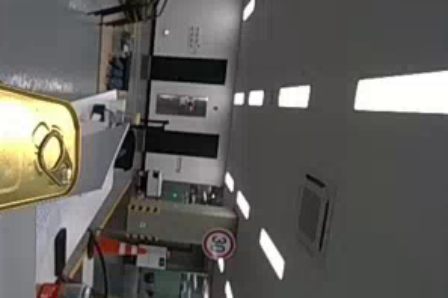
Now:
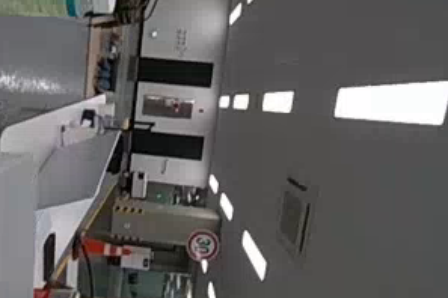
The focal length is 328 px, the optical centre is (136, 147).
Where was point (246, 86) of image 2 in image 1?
[260, 83]
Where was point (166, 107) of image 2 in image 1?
[180, 106]
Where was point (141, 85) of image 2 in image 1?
[154, 83]
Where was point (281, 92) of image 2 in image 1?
[297, 87]
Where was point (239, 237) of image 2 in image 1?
[256, 235]
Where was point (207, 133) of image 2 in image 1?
[222, 131]
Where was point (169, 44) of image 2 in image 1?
[182, 42]
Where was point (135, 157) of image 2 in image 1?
[149, 156]
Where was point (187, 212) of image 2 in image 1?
[204, 211]
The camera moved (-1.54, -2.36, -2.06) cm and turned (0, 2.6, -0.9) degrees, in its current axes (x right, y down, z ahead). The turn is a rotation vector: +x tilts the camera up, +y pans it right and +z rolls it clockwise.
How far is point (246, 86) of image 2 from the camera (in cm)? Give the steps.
In image 1: (260, 83)
Lens distortion: small
With the camera's turn undone = (260, 83) rotated by (0, -2.6, 0.9) degrees = (244, 86)
Parallax in x = 244 - 246 = -2 px, too small to triangulate
Depth by eye ≈ 698.0 cm
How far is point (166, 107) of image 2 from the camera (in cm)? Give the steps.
In image 1: (180, 106)
Lens distortion: small
With the camera's turn undone = (180, 106) rotated by (0, -2.6, 0.9) degrees = (166, 107)
Parallax in x = 166 - 166 = 0 px, too small to triangulate
Depth by eye ≈ 1058.3 cm
